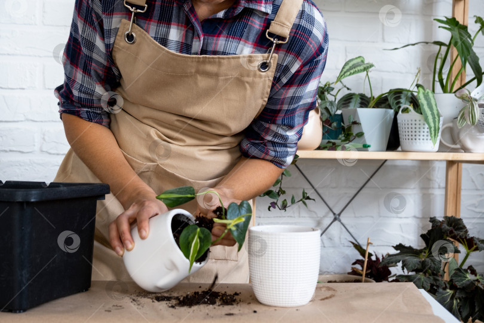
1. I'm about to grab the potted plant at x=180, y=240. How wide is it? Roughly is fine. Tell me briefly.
Looks like 11 centimeters.
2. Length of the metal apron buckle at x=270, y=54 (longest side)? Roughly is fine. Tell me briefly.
Roughly 6 centimeters at its longest.
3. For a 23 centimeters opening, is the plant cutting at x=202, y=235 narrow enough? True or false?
True
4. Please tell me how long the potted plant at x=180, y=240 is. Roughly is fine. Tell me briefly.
Around 19 centimeters long.
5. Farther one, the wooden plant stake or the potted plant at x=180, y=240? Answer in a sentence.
The more distant is the wooden plant stake.
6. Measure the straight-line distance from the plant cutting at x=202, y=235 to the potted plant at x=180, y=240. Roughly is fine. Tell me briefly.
Just about 3 centimeters.
